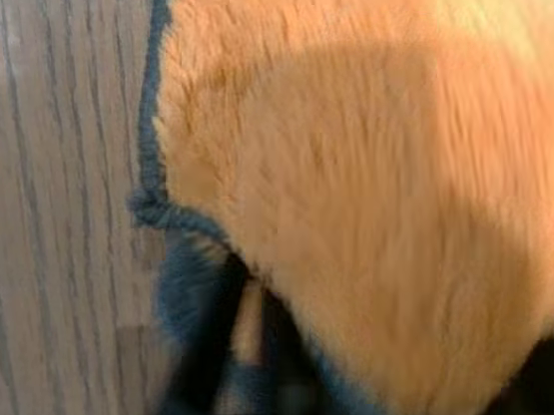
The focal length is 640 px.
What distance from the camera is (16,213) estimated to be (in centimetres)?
18.5

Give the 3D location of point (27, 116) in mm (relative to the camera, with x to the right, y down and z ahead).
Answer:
(-68, -25, 179)

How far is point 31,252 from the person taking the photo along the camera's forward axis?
187 millimetres

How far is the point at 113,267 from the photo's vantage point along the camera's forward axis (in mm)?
189

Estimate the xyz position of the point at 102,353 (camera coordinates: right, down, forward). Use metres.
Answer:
(-0.053, 0.044, 0.195)

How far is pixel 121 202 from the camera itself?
0.185m

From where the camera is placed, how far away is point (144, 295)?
0.192m

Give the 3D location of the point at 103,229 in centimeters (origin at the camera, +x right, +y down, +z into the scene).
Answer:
(-5.0, 0.6, 18.7)

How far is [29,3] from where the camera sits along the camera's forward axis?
173 mm

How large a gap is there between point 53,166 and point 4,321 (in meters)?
0.050

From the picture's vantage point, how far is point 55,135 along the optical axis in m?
0.180

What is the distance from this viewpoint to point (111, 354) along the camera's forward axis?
0.195 m

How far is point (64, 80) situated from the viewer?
0.582 ft
